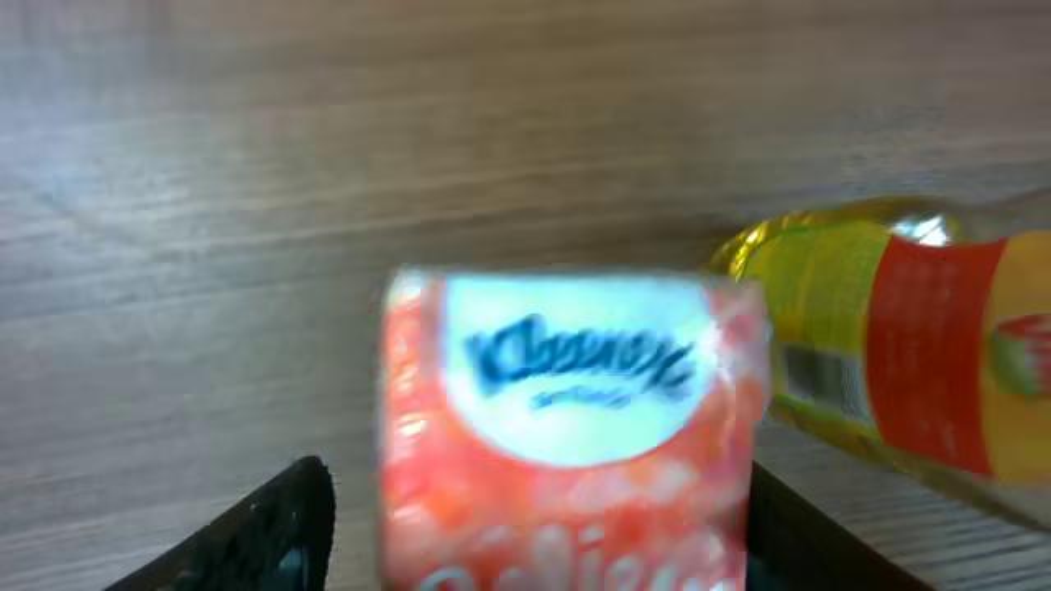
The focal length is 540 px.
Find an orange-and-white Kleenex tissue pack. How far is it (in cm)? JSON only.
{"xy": [575, 383], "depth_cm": 8.0}
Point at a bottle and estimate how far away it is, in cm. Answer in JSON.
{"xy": [910, 304], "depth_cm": 10.0}
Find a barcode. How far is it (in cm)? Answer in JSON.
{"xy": [826, 375], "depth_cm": 12.2}
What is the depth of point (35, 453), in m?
0.17
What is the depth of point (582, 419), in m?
0.08
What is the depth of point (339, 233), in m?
0.17
